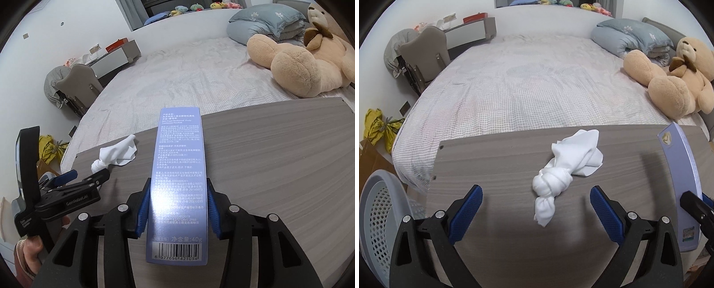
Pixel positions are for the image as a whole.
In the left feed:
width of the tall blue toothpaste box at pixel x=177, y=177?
0.04m

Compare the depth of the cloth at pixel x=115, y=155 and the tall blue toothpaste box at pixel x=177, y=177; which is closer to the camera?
the tall blue toothpaste box

